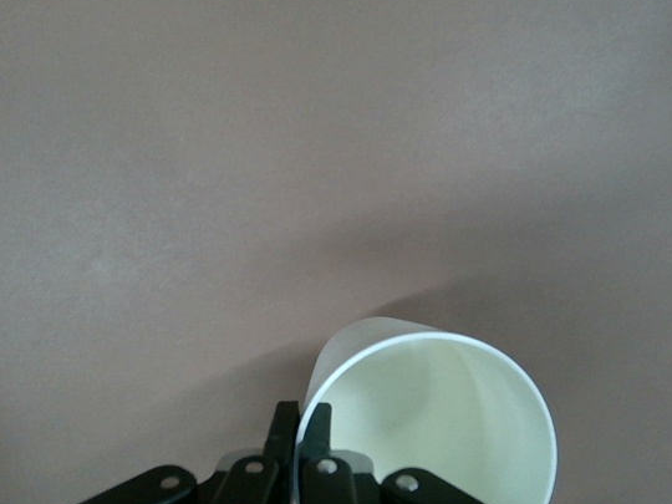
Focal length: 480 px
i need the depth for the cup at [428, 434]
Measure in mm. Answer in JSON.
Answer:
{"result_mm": 209}
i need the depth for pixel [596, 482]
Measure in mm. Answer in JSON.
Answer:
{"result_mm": 283}
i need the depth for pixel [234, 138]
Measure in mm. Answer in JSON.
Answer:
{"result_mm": 261}
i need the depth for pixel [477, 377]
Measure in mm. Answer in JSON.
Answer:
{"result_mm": 191}
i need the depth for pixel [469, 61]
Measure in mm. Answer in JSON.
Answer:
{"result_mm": 272}
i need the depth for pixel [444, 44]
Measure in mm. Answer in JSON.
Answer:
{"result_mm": 271}
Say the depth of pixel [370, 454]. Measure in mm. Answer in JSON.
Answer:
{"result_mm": 213}
